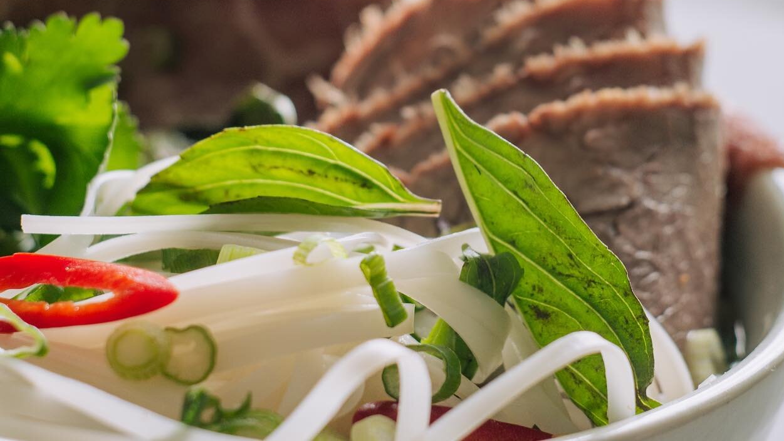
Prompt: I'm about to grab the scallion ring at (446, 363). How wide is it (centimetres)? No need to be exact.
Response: 1 cm.

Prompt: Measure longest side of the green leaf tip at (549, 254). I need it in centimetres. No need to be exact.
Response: 5 cm.

